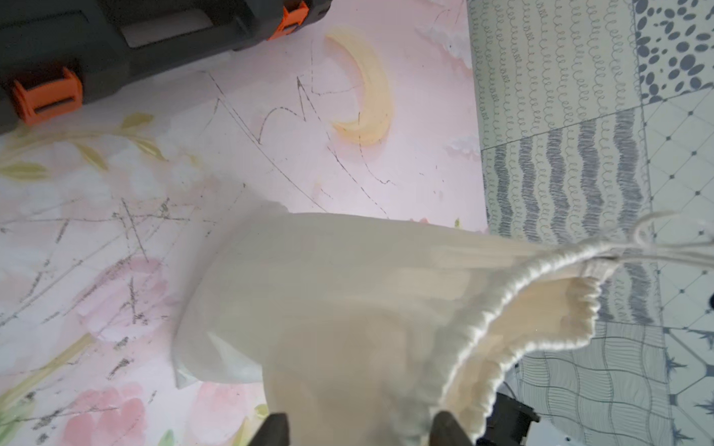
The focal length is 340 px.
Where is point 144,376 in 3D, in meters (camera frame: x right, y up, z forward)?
(-0.187, -0.126, 0.294)

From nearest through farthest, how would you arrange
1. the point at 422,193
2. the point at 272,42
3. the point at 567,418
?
the point at 272,42 → the point at 422,193 → the point at 567,418

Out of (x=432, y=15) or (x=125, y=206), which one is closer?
(x=125, y=206)

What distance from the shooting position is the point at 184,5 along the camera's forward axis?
32.1 centimetres

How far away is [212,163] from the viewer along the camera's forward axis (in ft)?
1.15

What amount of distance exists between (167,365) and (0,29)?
25.1 centimetres

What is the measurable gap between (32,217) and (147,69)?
137 mm

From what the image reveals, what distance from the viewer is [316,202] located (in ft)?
1.42

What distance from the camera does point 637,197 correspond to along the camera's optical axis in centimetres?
59.4

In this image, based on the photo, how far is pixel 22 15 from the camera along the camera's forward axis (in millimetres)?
206

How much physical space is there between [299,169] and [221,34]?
15.2 cm

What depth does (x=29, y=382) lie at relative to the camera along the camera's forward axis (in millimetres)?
246

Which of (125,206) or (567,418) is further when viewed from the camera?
(567,418)

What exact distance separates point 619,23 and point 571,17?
0.08 m

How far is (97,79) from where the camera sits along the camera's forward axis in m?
0.24

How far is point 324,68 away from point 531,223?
21.05 inches

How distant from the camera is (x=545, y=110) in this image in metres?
0.70

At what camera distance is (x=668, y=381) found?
57.6cm

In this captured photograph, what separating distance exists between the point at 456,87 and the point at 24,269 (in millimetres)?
681

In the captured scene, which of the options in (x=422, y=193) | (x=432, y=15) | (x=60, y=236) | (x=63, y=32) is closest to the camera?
(x=63, y=32)

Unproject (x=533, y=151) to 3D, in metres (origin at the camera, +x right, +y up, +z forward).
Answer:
(0.372, 0.139, 0.721)

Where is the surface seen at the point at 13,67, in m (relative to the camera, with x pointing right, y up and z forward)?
(-0.199, 0.084, 0.202)
